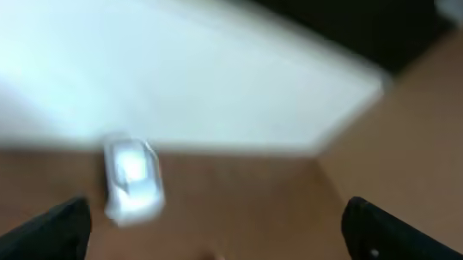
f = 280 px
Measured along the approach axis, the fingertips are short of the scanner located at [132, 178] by 33.1 centimeters.
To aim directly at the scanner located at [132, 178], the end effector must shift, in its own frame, down.
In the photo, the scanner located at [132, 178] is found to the left of the gripper.
